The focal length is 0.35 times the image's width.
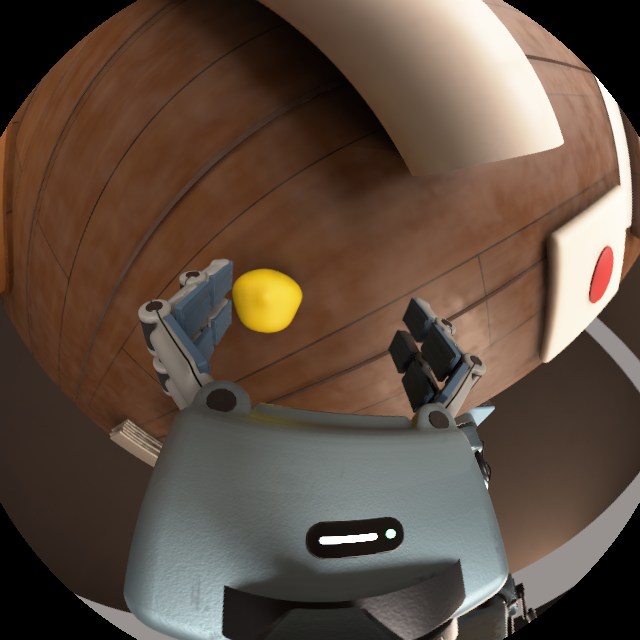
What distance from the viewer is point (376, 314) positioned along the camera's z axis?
21.0 centimetres

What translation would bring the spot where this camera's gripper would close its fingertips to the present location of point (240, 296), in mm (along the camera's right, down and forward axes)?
(-59, -10, 9)

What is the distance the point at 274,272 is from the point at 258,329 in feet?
0.150

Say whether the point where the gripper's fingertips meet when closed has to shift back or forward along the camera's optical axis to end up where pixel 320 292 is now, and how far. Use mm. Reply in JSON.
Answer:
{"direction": "forward", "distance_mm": 48}

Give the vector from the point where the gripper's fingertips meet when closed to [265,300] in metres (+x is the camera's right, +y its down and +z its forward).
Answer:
(-0.038, -0.007, 0.006)

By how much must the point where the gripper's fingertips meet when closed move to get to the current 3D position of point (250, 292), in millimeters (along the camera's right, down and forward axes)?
(-50, -13, 7)

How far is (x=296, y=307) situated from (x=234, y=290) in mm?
51

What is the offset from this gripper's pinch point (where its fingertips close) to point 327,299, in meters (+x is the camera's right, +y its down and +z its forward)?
(0.007, -0.011, 0.052)

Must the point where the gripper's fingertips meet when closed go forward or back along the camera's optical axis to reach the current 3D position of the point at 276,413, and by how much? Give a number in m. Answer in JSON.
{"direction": "back", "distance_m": 0.096}

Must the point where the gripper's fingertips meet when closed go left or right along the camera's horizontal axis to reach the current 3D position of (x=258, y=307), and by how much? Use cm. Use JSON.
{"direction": "left", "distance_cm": 4.4}

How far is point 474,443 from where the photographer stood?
0.538 metres

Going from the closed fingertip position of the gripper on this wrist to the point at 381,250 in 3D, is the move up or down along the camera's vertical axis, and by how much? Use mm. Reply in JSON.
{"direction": "up", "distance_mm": 51}

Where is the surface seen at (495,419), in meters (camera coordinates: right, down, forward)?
(1.628, 0.923, 1.458)

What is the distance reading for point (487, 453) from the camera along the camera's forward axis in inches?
50.81

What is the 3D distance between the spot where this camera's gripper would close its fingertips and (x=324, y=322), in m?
0.066

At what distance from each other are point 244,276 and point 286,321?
0.048m

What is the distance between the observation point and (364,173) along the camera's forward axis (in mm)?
141

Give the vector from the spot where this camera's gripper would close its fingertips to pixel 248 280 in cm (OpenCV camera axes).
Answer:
(-5.2, -2.2, 0.8)

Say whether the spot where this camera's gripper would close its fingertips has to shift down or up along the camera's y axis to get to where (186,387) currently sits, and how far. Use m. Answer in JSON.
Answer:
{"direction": "down", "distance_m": 0.027}

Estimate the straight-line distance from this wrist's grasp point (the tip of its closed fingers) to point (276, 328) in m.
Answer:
0.042
